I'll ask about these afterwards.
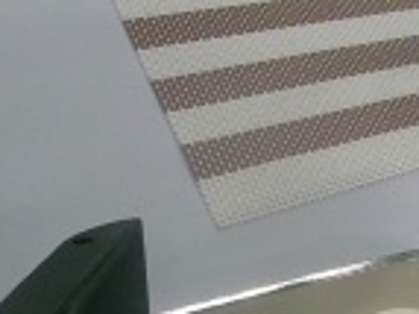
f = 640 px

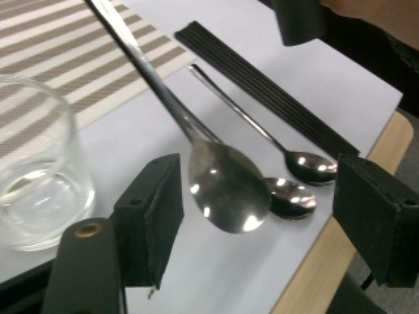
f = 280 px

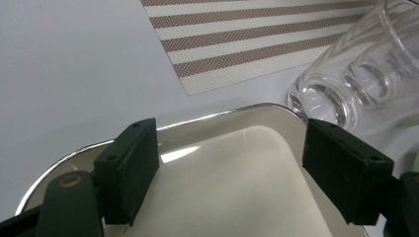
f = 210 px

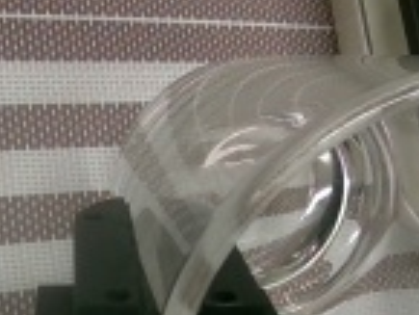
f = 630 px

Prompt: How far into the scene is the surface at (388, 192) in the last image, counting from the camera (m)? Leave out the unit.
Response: 0.193

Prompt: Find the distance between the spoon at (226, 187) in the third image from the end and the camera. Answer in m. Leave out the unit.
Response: 0.132

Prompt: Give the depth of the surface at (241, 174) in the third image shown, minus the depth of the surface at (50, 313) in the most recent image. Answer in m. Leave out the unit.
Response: 0.047

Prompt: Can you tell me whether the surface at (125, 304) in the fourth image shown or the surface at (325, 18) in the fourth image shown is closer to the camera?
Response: surface at (125, 304) in the fourth image shown

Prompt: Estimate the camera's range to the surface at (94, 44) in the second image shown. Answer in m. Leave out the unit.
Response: 0.294

